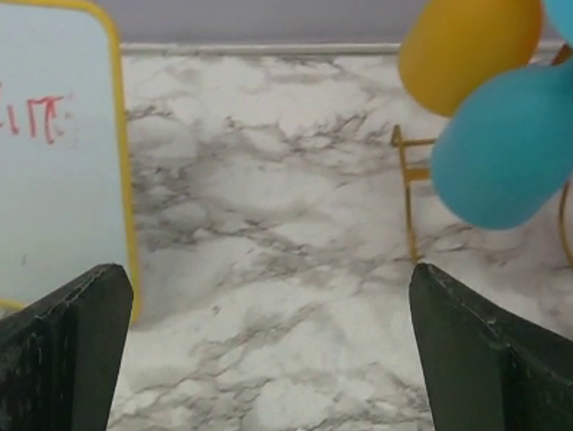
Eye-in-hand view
- Check whether the distance from the camera to the surface at (505, 211) is below 70 cm.
- Yep
- What depth does the camera see the surface at (118, 48) at?
- 38.7 cm
- Judging from the image, how far is the surface at (483, 197) from the surface at (505, 211)?
- 1.8 cm
